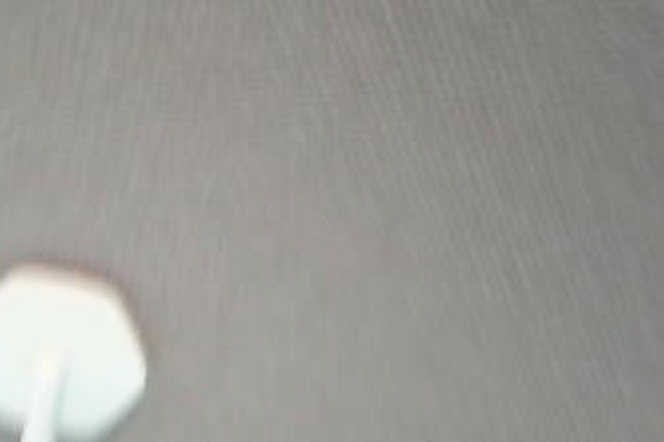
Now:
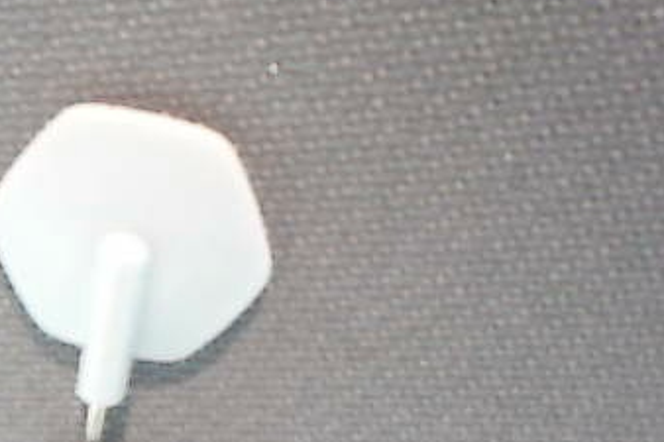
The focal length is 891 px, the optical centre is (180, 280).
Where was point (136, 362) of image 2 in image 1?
[59, 441]
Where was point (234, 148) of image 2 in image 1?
[122, 301]
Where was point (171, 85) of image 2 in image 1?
[80, 263]
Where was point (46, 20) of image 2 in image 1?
out of view
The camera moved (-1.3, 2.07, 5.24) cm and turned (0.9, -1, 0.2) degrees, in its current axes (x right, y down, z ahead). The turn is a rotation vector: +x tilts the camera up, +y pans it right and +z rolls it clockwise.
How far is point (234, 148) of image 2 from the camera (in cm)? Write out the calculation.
In image 1: (122, 301)
Lens distortion: small
Without the rotation = (122, 301) rotated by (-0.9, 1, -0.2) degrees = (138, 315)
Parallax in y = 315 - 148 = 167 px
Pixels from centre = 315 - 280 = 35 px
Depth = (focal length · move down - pixels from centre · move ahead) / parallax = (891 · 2.07 - 35 · 5.24) / 167 = (1844.37 - 183.4) / 167 = 1660.97 / 167 = 9.9 cm
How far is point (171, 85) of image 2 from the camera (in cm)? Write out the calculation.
In image 1: (80, 263)
Lens distortion: small
Without the rotation = (80, 263) rotated by (-0.9, 1, -0.2) degrees = (96, 277)
Parallax in y = 277 - 85 = 192 px
Pixels from centre = 277 - 280 = -3 px
Depth = (focal length · move down - pixels from centre · move ahead) / parallax = (891 · 2.07 - (-3) · 5.24) / 192 = (1844.37 - (-15.72)) / 192 = 1860.09 / 192 = 9.7 cm
